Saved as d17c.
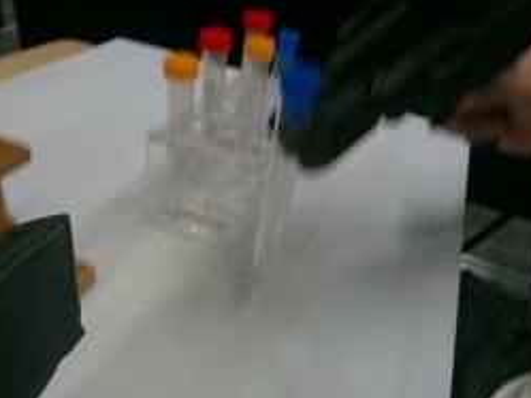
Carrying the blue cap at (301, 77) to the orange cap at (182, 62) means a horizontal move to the left in the frame.
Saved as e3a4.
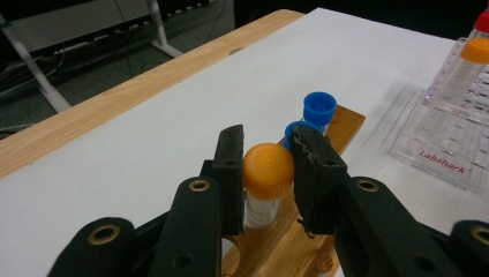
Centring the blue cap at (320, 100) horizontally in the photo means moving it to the left.
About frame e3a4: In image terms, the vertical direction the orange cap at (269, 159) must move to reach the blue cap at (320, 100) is up.
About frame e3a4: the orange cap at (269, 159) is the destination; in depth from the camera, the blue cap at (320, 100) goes closer
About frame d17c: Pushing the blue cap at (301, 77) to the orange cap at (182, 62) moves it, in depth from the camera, farther
